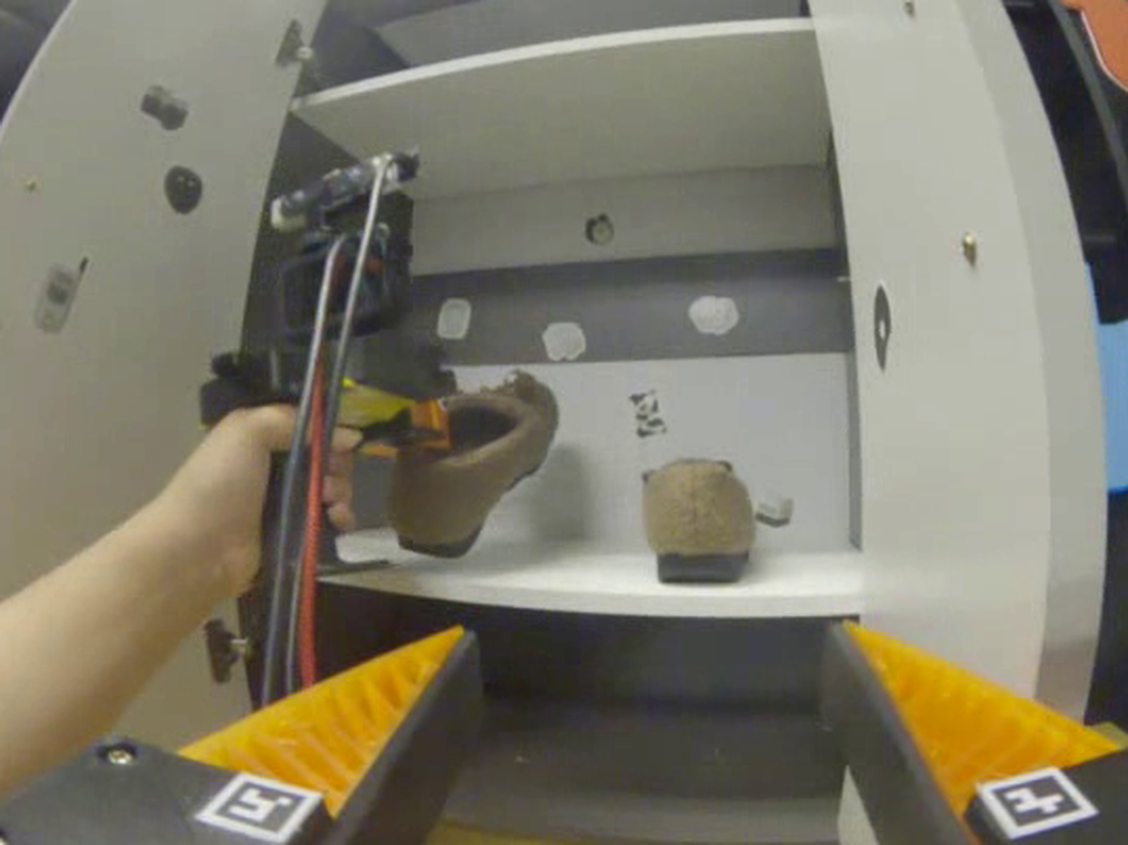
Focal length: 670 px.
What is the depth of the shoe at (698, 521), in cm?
42.4
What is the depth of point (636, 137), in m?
0.64
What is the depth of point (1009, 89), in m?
0.13
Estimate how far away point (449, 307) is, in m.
0.74
